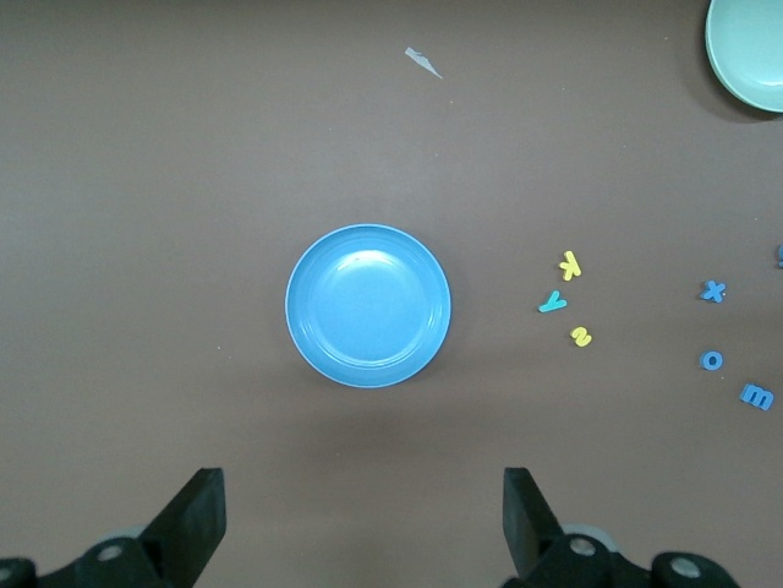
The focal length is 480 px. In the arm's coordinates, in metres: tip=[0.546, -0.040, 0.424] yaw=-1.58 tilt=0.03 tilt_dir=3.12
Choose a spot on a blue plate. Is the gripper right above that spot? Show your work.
Blue plate: pixel (368, 299)
Going straight down, the gripper lands at: (387, 308)
Error right in the picture ≈ -0.023 m
Error up in the picture ≈ 0.012 m
Picture right, in the arm's axes = (cos(yaw), sin(yaw)) = (cos(-1.58), sin(-1.58)) = (-0.009, -1.000)
Picture up, in the arm's axes = (-sin(yaw), cos(yaw)) = (1.000, -0.009)
Move = error right * picture right + error up * picture up = -0.023 * (-0.009, -1.000) + 0.012 * (1.000, -0.009) = (0.012, 0.023) m
Target = tip + move = (0.546, -0.040) + (0.012, 0.023) = (0.558, -0.017) m
Length of the move = sqrt(0.012^2 + 0.023^2) = 0.026 m
Lined up (within 0.02 m)? 0.026 >= 0.02, so no
